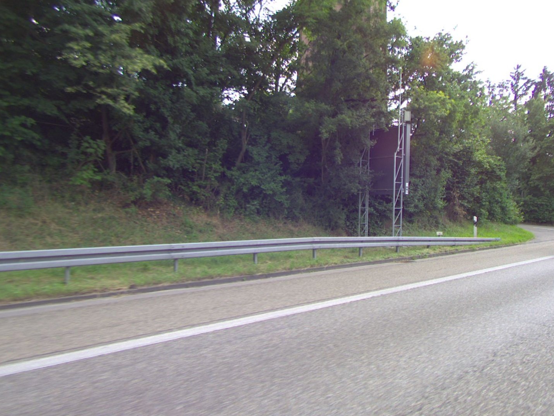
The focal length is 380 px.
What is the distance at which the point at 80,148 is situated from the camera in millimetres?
13528

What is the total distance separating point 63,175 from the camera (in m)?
12.0

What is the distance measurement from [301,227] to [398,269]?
5.44 meters

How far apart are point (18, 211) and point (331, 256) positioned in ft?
27.1

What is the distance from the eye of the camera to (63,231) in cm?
1016

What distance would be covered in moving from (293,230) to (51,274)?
8.27 metres

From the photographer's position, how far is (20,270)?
24.7ft

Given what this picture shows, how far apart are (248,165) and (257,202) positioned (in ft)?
4.63

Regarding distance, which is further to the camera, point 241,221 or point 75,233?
point 241,221

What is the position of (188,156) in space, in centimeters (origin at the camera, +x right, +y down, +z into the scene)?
(-301, -172, 1348)

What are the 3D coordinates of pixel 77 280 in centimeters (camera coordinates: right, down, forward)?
(-366, 129, 737)

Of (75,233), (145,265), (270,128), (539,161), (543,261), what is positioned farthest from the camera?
(539,161)

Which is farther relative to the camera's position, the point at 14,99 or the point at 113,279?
the point at 14,99

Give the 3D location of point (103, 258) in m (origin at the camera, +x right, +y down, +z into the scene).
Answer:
(-3.24, 0.92, 7.45)

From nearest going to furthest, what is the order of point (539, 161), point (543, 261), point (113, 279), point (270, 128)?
point (113, 279) < point (543, 261) < point (270, 128) < point (539, 161)

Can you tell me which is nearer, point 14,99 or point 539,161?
point 14,99

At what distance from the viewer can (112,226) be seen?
432 inches

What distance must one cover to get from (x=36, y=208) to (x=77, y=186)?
1592 millimetres

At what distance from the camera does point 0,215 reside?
9924 mm

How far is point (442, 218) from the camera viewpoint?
20645 millimetres

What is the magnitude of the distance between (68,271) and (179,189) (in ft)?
21.2

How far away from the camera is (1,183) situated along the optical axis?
1104 centimetres

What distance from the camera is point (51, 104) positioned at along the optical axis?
10980 millimetres
